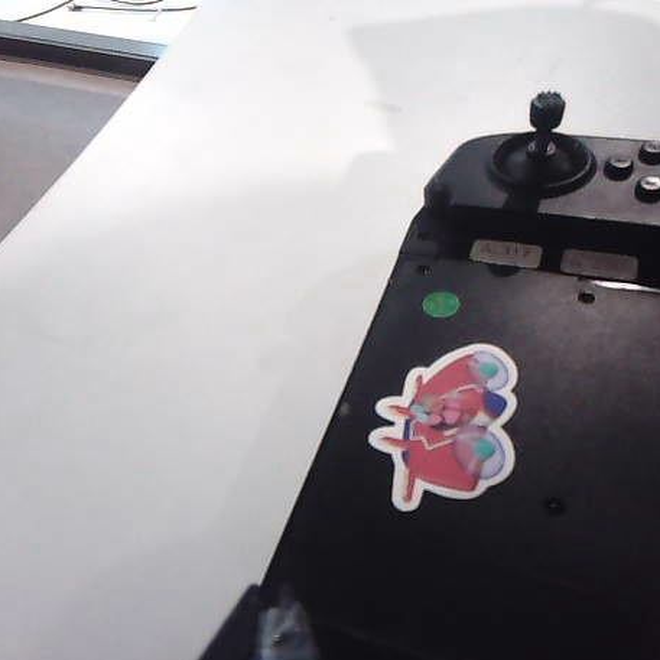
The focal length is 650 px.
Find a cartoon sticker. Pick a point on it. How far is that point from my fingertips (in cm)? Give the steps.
Where the fingertips would meet: at (266, 611), depth ≈ 9.5 cm
Cartoon sticker: at (448, 444), depth ≈ 15.3 cm
Forward = object depth - fingertip depth = 15.3 - 9.5 = 5.8 cm
Right of the fingertips ≈ 3.7 cm
Down from the fingertips ≈ -1.6 cm
Distance = sqrt(forward^2 + right^2 + down^2) = sqrt(5.8^2 + 3.7^2 + (-1.6)^2) = 7.1 cm
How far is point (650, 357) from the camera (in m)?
0.168
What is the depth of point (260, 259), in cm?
23.4
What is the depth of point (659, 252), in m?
0.187
